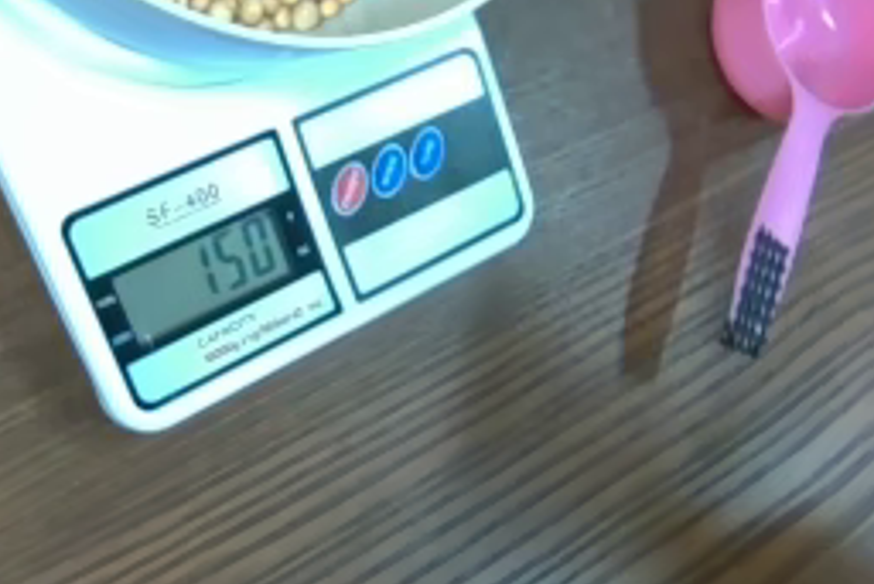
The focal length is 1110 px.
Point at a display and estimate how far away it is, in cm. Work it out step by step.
Pixel: (223, 264)
Opposite edges: (125, 314), (282, 239)
Size in pixels = √((282 − 125)² + (314 − 239)²) = 174 px
True size ≈ 4.9 cm
Depth = focal length × true size / size in pixels = 1110 × 4.9 / 174 = 31.3 cm
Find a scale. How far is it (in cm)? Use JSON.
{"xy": [254, 199], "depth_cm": 30.4}
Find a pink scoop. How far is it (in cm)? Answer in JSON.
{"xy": [810, 1], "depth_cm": 40.9}
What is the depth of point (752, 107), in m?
0.410
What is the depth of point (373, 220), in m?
0.323
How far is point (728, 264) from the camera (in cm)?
40.5
